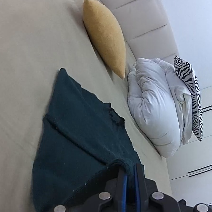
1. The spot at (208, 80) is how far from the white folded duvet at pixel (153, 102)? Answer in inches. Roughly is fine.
Approx. 87 inches
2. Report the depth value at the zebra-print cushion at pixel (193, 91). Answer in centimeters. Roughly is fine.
Approx. 72 centimeters
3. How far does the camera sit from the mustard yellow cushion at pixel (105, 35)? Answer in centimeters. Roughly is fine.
Approx. 56 centimeters
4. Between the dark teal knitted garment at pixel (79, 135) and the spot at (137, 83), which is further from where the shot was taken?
The spot at (137, 83)
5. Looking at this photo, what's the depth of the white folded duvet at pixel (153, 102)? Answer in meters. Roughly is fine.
Approx. 0.71 meters
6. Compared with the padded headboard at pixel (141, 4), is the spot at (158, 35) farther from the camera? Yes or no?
Yes
